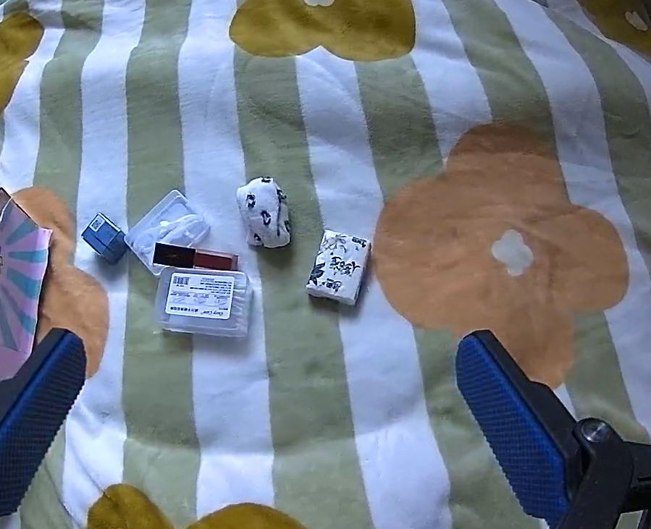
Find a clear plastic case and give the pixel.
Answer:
(169, 231)

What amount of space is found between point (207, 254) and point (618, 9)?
2.501 feet

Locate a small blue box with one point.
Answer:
(105, 238)

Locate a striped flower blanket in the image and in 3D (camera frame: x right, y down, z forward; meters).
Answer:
[339,92], at (0.018, -0.187, 0.458)

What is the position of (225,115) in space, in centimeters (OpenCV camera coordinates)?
(-11.1, -16.7, 46.6)

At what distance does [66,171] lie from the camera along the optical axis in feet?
1.533

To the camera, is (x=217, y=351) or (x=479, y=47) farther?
(x=479, y=47)

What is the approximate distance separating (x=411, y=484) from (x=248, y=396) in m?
0.168

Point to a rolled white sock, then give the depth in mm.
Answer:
(264,215), 415 mm

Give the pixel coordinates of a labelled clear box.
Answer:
(205, 302)

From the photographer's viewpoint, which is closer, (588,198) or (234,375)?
(234,375)

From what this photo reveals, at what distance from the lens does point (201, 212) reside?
0.455 meters

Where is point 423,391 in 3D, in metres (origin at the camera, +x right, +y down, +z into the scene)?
(0.091, 0.117, 0.389)

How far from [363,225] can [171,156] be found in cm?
22.9

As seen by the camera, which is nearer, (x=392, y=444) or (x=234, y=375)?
(x=392, y=444)

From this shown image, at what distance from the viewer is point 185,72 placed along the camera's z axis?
46.8 centimetres

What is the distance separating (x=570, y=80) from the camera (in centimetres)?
41.5

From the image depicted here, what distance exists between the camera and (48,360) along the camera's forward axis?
91 millimetres

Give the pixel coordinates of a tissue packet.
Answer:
(339,269)

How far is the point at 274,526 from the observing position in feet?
1.038

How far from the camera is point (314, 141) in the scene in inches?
18.32

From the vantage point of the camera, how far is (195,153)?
1.534ft

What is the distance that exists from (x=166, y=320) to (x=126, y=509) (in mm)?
187
